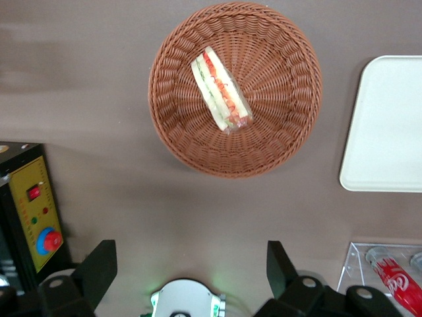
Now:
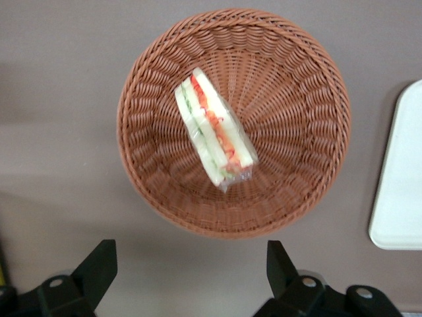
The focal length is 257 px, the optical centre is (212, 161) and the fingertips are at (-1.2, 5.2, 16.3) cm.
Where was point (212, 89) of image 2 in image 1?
[219, 62]
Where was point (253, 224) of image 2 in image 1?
[249, 167]
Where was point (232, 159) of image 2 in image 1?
[233, 112]
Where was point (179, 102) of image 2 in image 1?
[194, 72]
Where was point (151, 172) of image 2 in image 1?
[172, 127]
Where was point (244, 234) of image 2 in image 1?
[242, 175]
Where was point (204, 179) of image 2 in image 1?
[212, 135]
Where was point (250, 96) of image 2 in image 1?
[248, 68]
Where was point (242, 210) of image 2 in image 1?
[241, 157]
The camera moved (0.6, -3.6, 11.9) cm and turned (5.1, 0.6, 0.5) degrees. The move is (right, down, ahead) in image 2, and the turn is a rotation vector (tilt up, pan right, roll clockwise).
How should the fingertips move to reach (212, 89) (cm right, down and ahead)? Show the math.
In image 1: (219, 62)
Lens distortion: small
With the camera's turn undone = (219, 62) rotated by (-5.1, -0.6, -0.5) degrees = (215, 87)
Shift in x = 215 - 212 = 3 px, too small to triangulate
Depth ≈ 29.1 cm
Right of the camera = (x - centre x) × depth / focal length = (212 - 212) × 29.1 / 257 = 0.0 cm
Down from the camera = (y - centre y) × depth / focal length = (89 - 161) × 29.1 / 257 = -8.2 cm
Offset = (right, down, depth) - fingertips = (0.0, -8.2, 29.1) - (-1.2, 5.2, 16.3) = (1.2, -13.4, 12.8) cm
If I closed now, would that point be between the fingertips? no
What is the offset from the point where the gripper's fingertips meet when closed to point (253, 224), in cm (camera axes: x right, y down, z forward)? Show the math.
In image 1: (249, 167)
Lens distortion: small
With the camera's turn undone = (249, 167) rotated by (-5.1, -0.6, -0.5) degrees = (247, 190)
Shift in y = 190 - 224 = -34 px
Pixels from centre = 190 - 161 = 29 px
Depth = (focal length × move down - pixels from centre × move ahead) / shift = (257 × (-3.6) - 29 × 11.9) / (-34) = (-925.2 - 345.1) / (-34) = -1270.3 / (-34) = 37.4 cm
Right of the camera = (x - centre x) × depth / focal length = (253 - 212) × 37.4 / 257 = 6.0 cm
Down from the camera = (y - centre y) × depth / focal length = (224 - 161) × 37.4 / 257 = 9.2 cm
Offset = (right, down, depth) - fingertips = (6.0, 9.2, 37.4) - (-1.2, 5.2, 16.3) = (7.2, 4.0, 21.1) cm
If I closed now, would that point be between the fingertips? no
